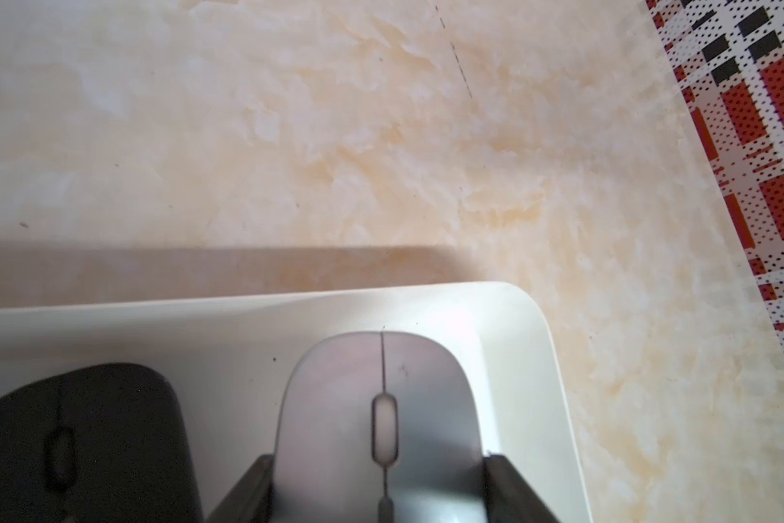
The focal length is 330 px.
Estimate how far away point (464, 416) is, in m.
0.091
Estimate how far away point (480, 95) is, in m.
0.242
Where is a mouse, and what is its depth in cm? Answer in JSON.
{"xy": [378, 513], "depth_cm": 7.8}
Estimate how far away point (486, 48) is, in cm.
25.8
